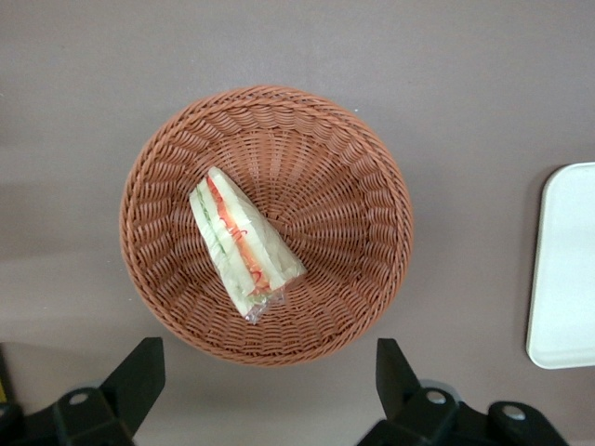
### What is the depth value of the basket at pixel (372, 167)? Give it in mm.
351 mm.

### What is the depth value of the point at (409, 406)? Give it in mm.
100 mm.

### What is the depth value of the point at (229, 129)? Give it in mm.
362 mm.

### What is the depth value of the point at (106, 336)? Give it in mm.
449 mm.

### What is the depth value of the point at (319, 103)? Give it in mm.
323 mm.

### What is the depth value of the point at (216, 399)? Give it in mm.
478 mm.

